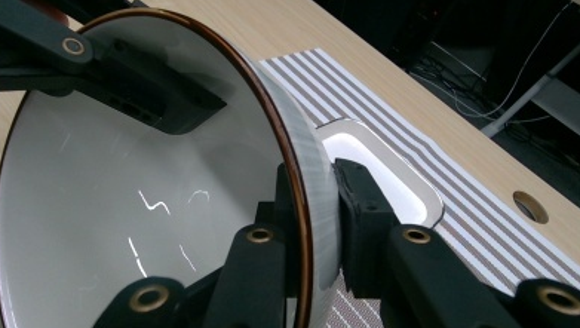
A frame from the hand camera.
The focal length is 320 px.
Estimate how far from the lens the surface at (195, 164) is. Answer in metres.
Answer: 0.158 m
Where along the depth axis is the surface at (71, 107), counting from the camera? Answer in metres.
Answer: 0.126 m
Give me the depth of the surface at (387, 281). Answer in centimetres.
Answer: 7.1 cm
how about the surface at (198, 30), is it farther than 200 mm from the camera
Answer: No
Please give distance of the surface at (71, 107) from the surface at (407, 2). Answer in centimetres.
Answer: 170.5 cm
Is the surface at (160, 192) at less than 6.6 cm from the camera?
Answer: No
